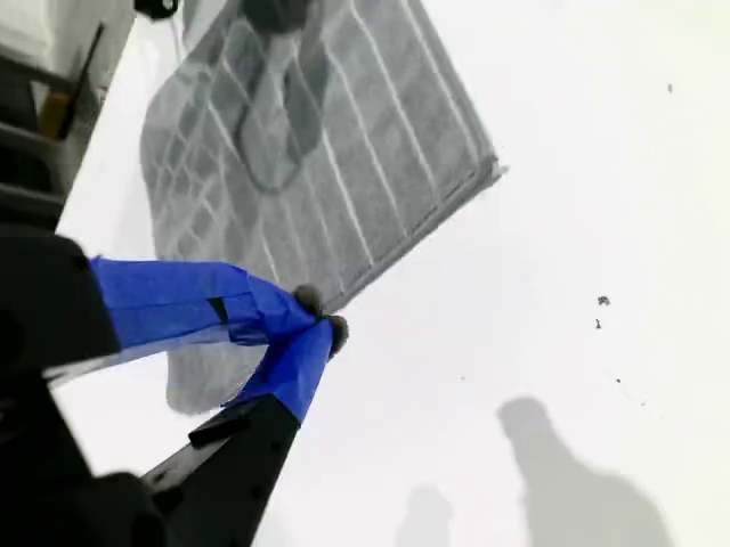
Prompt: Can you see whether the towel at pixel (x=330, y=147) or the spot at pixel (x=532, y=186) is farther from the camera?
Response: towel at pixel (x=330, y=147)

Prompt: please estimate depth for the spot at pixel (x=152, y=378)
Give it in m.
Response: 0.437

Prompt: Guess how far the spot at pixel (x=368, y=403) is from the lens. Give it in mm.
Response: 256

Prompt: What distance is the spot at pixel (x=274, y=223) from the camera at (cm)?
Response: 33.4

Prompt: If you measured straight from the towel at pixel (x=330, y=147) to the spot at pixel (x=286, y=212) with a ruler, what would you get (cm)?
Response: 5.3

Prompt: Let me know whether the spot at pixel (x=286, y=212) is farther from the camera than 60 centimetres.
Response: no

